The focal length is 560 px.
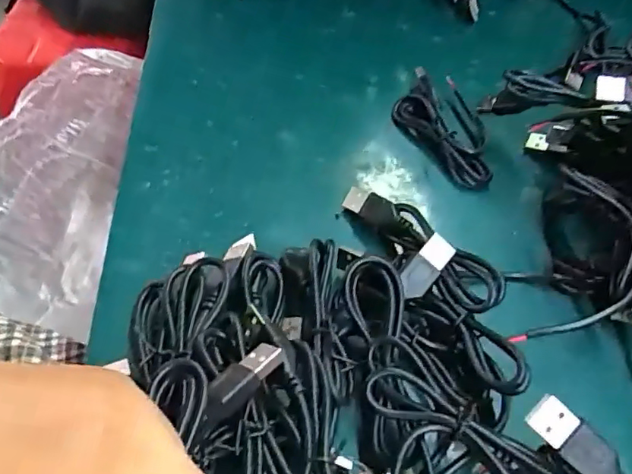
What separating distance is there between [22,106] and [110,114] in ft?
0.28

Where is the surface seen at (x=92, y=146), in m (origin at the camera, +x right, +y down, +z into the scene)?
(-0.243, -0.098, 0.603)

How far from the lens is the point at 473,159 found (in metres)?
0.31

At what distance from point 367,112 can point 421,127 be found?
3.8 cm

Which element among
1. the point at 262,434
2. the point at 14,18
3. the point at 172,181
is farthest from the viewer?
the point at 14,18

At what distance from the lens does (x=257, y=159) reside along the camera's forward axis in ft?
1.01

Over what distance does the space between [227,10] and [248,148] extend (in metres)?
0.16

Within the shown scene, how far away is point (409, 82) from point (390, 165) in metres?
0.08

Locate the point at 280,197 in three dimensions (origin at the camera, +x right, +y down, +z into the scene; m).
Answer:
(-0.018, -0.020, 0.289)

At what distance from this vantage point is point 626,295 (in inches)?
8.83

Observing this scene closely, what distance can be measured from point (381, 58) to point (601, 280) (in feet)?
0.66

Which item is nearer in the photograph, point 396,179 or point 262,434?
point 262,434

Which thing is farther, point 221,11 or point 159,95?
point 221,11

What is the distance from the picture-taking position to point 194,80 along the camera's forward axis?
1.151ft

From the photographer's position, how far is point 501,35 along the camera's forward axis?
16.53 inches

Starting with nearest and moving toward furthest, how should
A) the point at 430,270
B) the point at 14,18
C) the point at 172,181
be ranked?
the point at 430,270 < the point at 172,181 < the point at 14,18

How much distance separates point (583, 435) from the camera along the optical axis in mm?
176

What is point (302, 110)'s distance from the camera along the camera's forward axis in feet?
1.11

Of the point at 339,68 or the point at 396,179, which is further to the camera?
the point at 339,68

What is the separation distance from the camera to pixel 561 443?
17.7 cm

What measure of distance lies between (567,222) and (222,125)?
0.20 metres

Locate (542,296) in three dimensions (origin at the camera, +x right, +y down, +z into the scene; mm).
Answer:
(109, 29, 266)

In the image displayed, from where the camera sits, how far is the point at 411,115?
0.34 meters
